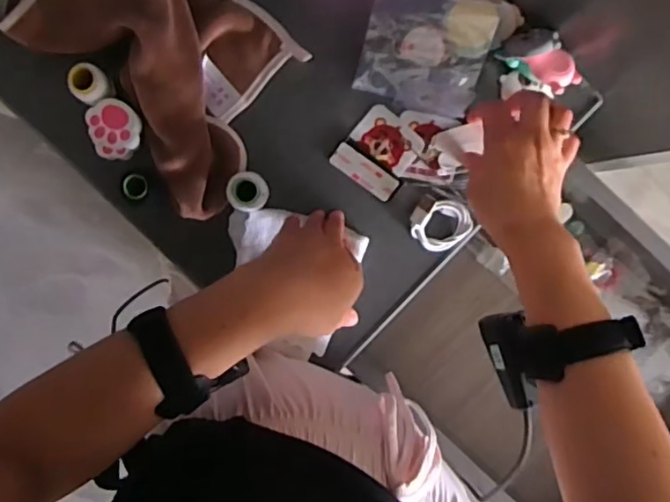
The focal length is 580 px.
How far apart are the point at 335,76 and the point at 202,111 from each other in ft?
0.380

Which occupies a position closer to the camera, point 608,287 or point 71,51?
point 71,51

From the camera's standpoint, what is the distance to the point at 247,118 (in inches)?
19.22

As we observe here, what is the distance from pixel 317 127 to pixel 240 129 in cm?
6.5

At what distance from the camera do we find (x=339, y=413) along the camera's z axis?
419 millimetres

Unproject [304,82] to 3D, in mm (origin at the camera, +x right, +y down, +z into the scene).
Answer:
(-27, -142, 489)

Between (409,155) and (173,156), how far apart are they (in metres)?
0.198

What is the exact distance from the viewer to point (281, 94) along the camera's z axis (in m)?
0.489

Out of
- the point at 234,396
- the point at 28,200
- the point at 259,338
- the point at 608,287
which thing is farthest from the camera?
the point at 28,200

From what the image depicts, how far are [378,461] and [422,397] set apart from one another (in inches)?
10.10

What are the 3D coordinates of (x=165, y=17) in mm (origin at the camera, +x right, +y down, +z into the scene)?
(-129, -178, 431)

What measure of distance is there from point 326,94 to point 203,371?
0.264 metres

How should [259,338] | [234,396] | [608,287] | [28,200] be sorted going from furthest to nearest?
1. [28,200]
2. [608,287]
3. [234,396]
4. [259,338]

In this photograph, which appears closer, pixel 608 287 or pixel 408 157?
pixel 408 157

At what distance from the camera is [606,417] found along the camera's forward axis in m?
0.362

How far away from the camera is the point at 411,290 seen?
508 millimetres

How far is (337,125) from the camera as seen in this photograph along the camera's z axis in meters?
0.493

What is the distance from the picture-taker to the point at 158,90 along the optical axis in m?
0.438

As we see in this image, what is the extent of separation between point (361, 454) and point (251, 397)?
8.6cm

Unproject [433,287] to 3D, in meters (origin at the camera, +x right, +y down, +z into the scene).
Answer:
(0.104, 0.040, 0.645)

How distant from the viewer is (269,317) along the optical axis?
355 mm

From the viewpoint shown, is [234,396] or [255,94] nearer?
[234,396]

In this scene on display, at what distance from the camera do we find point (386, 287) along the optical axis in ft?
1.658
